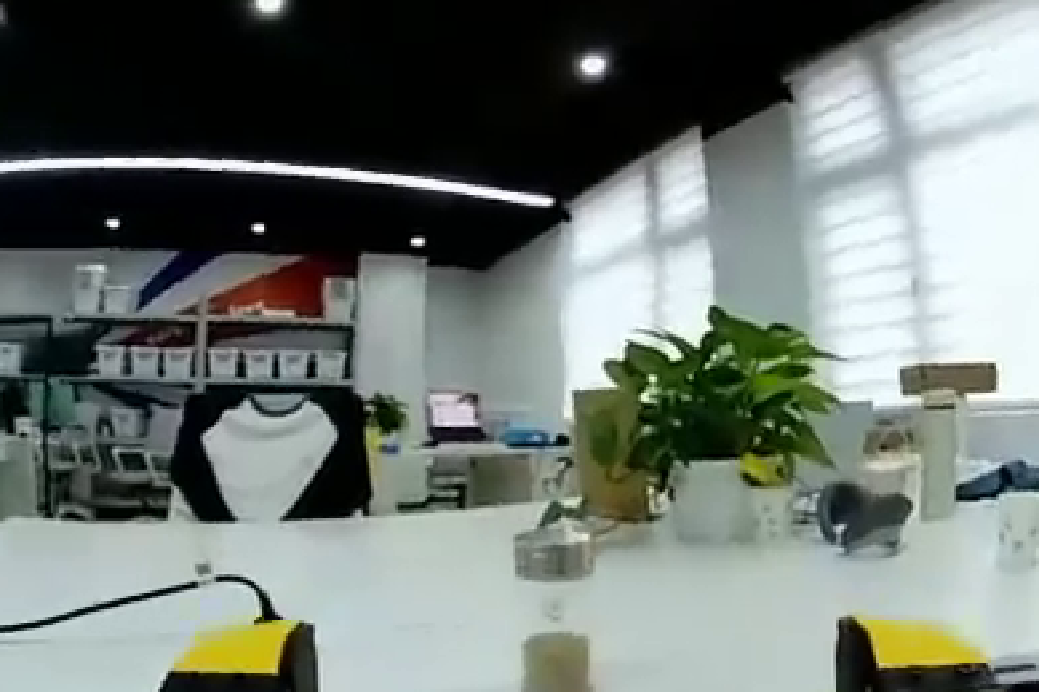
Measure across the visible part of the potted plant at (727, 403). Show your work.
Physical size ≈ 31.9 cm
Endpoints: (650, 476), (802, 334)
Apparent size = √((802 − 650)² + (476 − 334)²) = 208 px
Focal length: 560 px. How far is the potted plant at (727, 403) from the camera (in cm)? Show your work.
Distance from the camera = focal length × physical size / apparent size = 560 × 31.9 / 208 = 85.9 cm
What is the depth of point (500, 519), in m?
1.06
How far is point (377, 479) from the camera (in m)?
2.60
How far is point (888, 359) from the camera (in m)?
2.15
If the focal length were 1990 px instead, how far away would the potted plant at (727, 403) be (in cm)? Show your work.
Distance from the camera = focal length × physical size / apparent size = 1990 × 31.9 / 208 = 305.2 cm
